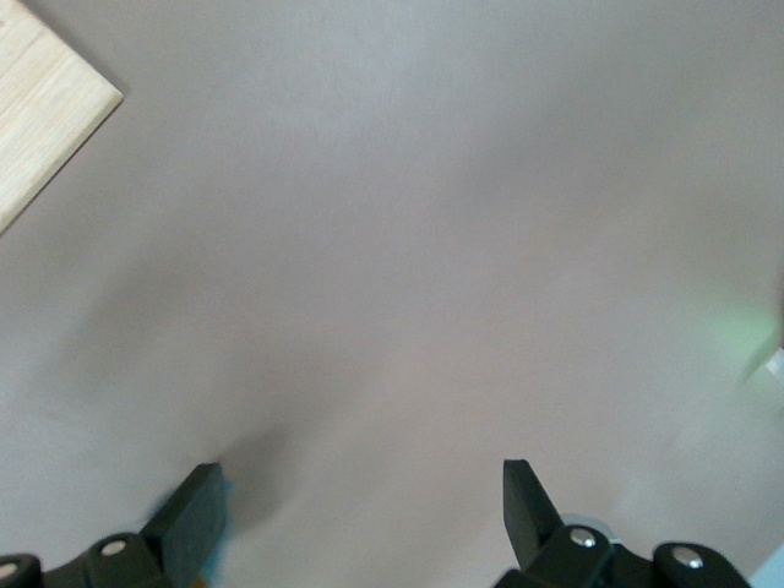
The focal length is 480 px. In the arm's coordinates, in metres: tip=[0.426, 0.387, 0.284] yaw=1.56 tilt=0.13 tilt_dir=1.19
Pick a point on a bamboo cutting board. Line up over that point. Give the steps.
Bamboo cutting board: at (55, 98)
Going straight down, the gripper lands at: (342, 310)
Gap right in the image ≈ -0.217 m
Gap up in the image ≈ 0.180 m
Image right, in the arm's axes = (cos(yaw), sin(yaw)) = (cos(1.56), sin(1.56)) = (0.011, 1.000)
Image up, in the arm's axes = (-sin(yaw), cos(yaw)) = (-1.000, 0.011)
Move = gap right · image right + gap up · image up = -0.217 · (0.011, 1.000) + 0.180 · (-1.000, 0.011) = (-0.182, -0.215) m
New position = tip + move = (0.426, 0.387) + (-0.182, -0.215) = (0.244, 0.172) m
Distance to move = √((-0.182)² + (-0.215)²) = 0.282 m
Lined up already (within 0.02 m)? 0.282 ≥ 0.02, so no
